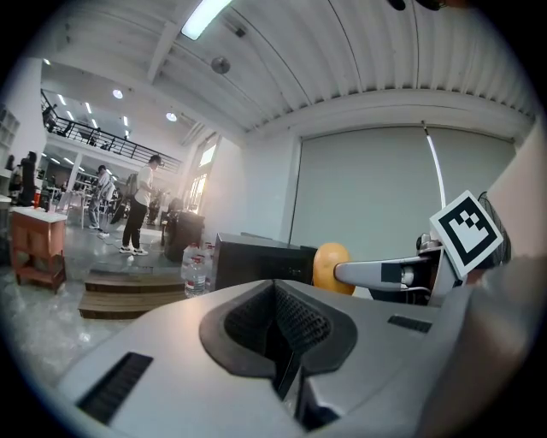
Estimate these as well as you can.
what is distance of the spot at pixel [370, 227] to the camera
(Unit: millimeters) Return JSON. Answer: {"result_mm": 1246}
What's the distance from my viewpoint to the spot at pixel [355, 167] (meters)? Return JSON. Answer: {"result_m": 1.429}
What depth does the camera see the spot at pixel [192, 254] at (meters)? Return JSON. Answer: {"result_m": 1.629}
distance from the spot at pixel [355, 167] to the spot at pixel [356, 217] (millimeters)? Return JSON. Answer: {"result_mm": 650}
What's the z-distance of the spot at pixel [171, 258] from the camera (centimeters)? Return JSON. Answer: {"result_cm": 192.5}
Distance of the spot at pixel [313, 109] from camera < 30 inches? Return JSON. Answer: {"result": false}
